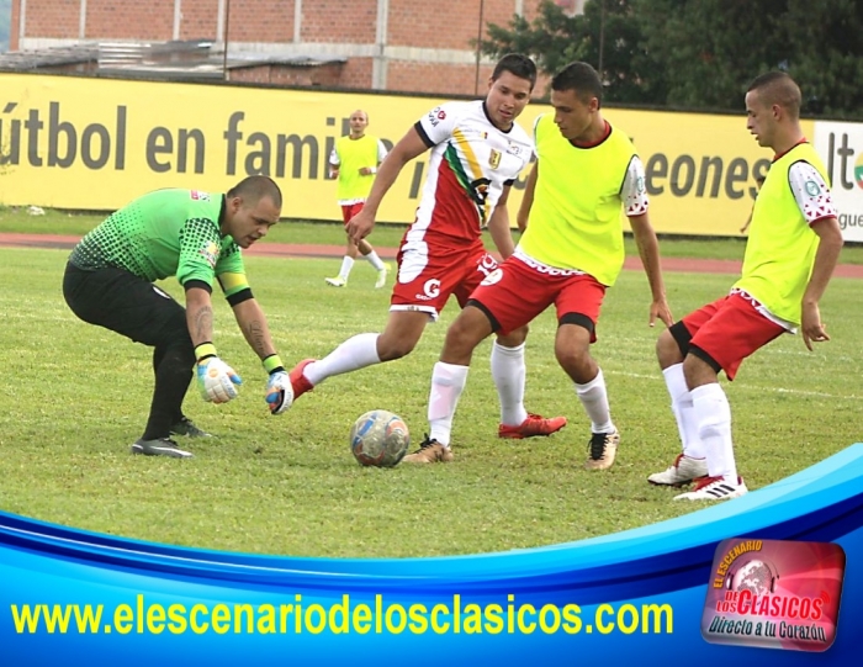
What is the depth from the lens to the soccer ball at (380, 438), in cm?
1302.6
